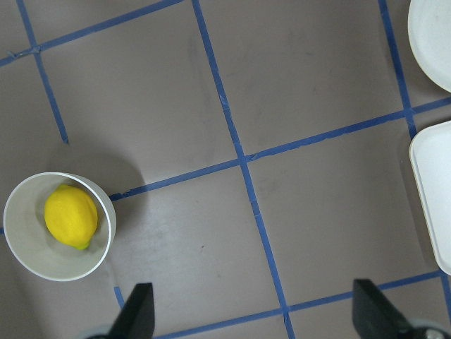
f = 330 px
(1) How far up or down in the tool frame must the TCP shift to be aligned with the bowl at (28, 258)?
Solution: down by 10 cm
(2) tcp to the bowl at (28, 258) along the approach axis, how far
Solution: 28 cm
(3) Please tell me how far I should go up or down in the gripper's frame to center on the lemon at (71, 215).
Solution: down by 4 cm
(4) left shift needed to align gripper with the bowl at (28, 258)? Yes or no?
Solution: yes
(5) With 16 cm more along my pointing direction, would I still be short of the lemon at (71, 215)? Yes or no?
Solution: yes
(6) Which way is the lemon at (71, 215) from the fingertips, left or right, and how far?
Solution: left by 22 cm
